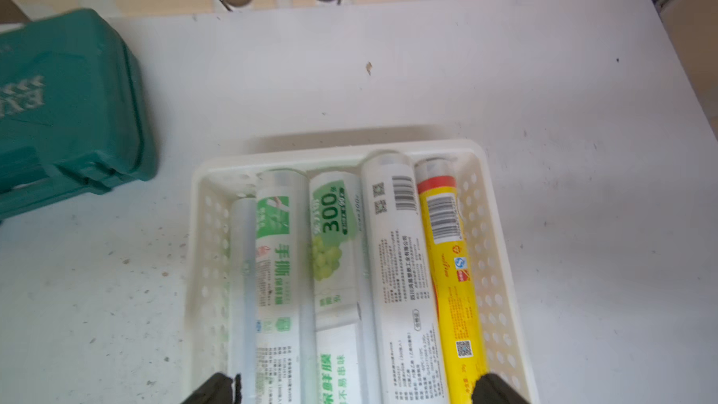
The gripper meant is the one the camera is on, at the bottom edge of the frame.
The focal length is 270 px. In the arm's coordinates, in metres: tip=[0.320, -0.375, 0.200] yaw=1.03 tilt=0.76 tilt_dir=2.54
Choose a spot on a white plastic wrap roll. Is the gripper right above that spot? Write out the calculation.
White plastic wrap roll: at (286, 352)
Spot straight below the gripper: (347, 353)
Gap right in the picture ≈ -0.045 m
Gap up in the picture ≈ 0.002 m
Picture right, in the arm's axes = (cos(yaw), sin(yaw)) = (cos(1.03), sin(1.03)) = (0.515, 0.857)
Picture up, in the arm's axes = (-sin(yaw), cos(yaw)) = (-0.857, 0.515)
Move = gap right * picture right + gap up * picture up = -0.045 * (0.515, 0.857) + 0.002 * (-0.857, 0.515) = (-0.025, -0.038) m
New position = tip + move = (0.320, -0.375) + (-0.025, -0.038) = (0.295, -0.413) m
Length of the move = sqrt((-0.025)^2 + (-0.038)^2) = 0.045 m
Lined up (within 0.02 m)? 0.045 >= 0.02, so no
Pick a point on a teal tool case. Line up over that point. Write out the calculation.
Teal tool case: at (65, 139)
Spot straight below the gripper: (347, 353)
Gap right in the picture ≈ -0.270 m
Gap up in the picture ≈ 0.178 m
Picture right, in the arm's axes = (cos(yaw), sin(yaw)) = (cos(1.03), sin(1.03)) = (0.515, 0.857)
Picture up, in the arm's axes = (-sin(yaw), cos(yaw)) = (-0.857, 0.515)
Move = gap right * picture right + gap up * picture up = -0.270 * (0.515, 0.857) + 0.178 * (-0.857, 0.515) = (-0.292, -0.140) m
New position = tip + move = (0.320, -0.375) + (-0.292, -0.140) = (0.028, -0.515) m
Length of the move = sqrt((-0.292)^2 + (-0.140)^2) = 0.324 m
Lined up before moving (within 0.02 m)? 0.324 >= 0.02, so no
